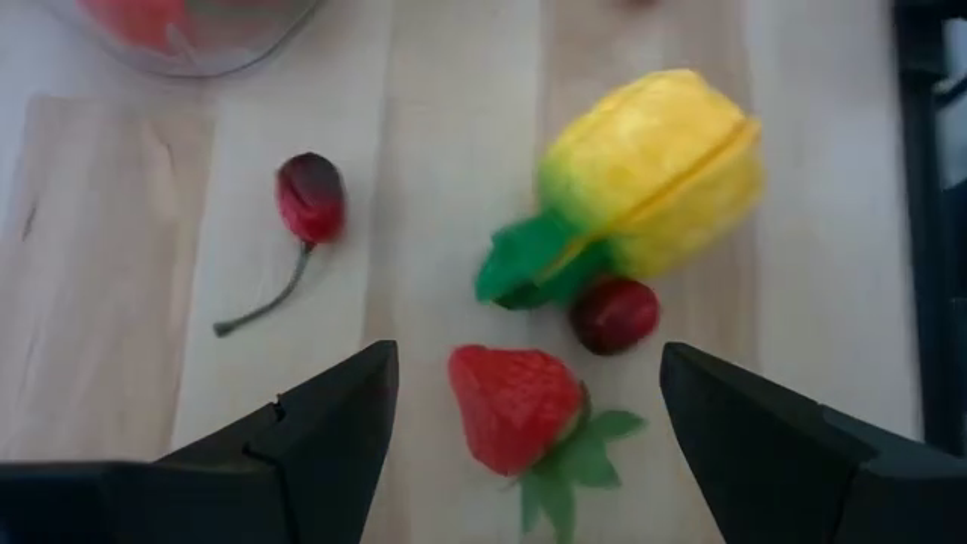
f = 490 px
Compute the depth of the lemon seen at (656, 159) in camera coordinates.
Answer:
0.110 m
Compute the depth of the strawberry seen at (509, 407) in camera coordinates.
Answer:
0.113 m
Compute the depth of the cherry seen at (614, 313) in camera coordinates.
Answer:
0.130 m
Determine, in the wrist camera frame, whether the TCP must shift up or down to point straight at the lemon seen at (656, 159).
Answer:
up
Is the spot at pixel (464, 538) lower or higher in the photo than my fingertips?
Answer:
lower
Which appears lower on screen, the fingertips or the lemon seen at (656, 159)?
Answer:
the fingertips
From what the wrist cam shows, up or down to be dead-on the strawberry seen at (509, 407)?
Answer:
down
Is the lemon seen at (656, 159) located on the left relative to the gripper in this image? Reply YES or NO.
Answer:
NO
